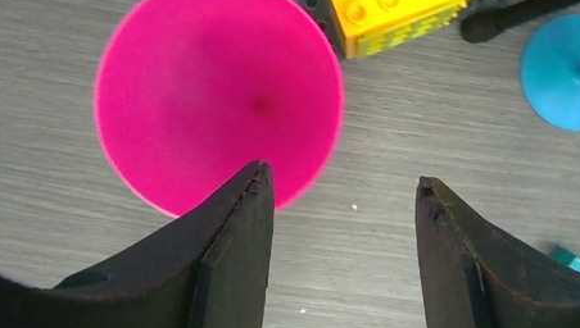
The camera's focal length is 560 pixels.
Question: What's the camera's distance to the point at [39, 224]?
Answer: About 14.5 inches.

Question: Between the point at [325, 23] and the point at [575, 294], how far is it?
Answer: About 11.2 inches.

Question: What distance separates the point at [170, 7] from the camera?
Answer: About 7.8 inches.

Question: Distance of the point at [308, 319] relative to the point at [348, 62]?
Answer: About 6.5 inches.

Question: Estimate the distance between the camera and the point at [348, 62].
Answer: About 13.6 inches.

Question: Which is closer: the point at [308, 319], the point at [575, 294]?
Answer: The point at [575, 294].

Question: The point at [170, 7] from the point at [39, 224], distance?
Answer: About 8.9 inches.

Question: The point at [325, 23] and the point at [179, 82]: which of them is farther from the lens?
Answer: The point at [325, 23].

